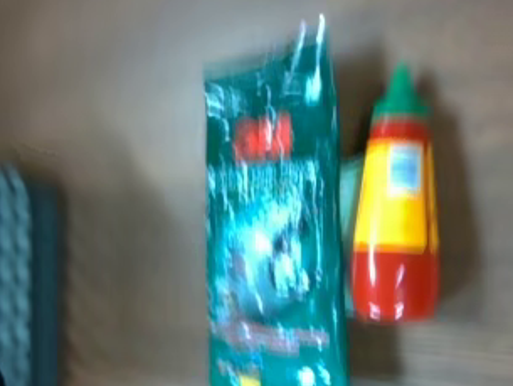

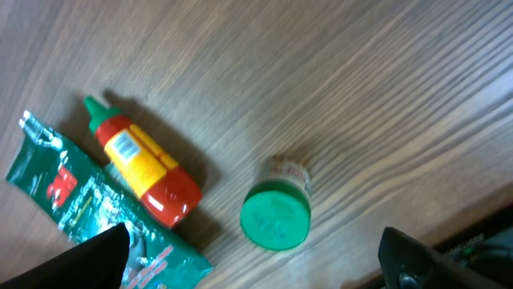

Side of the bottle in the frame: left.
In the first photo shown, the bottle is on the right.
